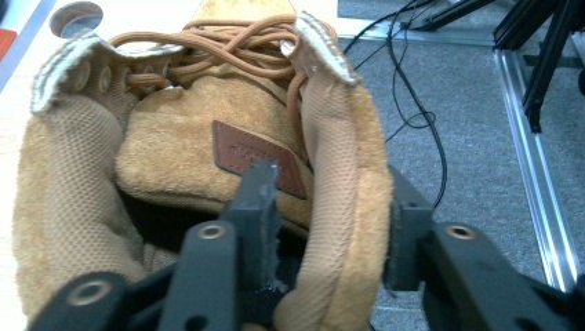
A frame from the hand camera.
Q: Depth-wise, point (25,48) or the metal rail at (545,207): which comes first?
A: point (25,48)
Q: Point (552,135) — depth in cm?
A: 98.2
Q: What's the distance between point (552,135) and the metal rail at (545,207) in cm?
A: 27.0
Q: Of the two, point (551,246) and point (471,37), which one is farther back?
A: point (471,37)
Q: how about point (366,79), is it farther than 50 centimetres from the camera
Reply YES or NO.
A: YES.
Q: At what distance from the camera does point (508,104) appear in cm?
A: 100.9
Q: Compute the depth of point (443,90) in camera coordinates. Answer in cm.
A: 103.2
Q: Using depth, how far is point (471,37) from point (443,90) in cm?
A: 27.5
